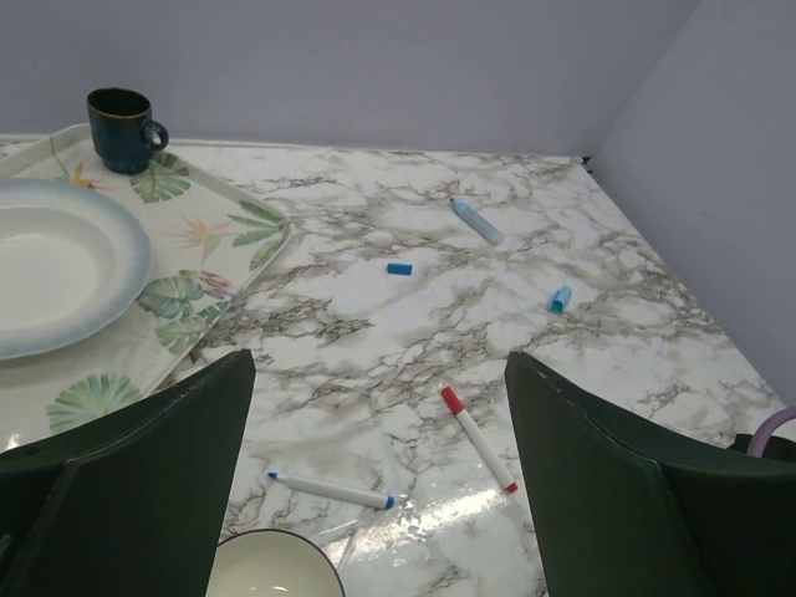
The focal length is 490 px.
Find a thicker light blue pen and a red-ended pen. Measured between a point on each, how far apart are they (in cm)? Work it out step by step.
Thicker light blue pen: pixel (463, 210), depth ≈ 73.3 cm
Red-ended pen: pixel (449, 394), depth ≈ 52.1 cm
Offset in the image plane ≈ 24.1 cm
Depth offset = 73.3 − 52.1 = 21.2 cm
Straight-line distance = √(offset in the image plane² + depth offset²) = √(24.1² + 21.2²) = 32.1 cm
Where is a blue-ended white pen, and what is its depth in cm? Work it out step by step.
Location: (311, 485)
Edges: (272, 478), (393, 503)
Apparent size = √((393 − 272)² + (503 − 478)²) = 124 px
True size ≈ 10.9 cm
Distance from the camera = focal length × true size ÷ apparent size = 490 × 10.9 ÷ 124 = 43.1 cm
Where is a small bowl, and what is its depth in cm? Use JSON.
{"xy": [269, 562], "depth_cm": 34.2}
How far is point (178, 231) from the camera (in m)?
0.553
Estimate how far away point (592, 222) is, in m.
0.837
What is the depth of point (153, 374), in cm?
44.1
